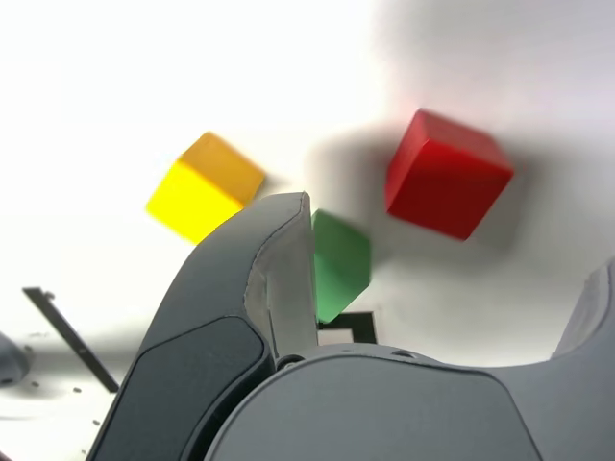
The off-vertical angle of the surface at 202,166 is 1 deg.
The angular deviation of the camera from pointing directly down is 36 deg.
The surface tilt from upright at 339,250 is 1 deg.
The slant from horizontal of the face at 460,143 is 88 deg.
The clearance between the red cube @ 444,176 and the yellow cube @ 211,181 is 6.6 centimetres.
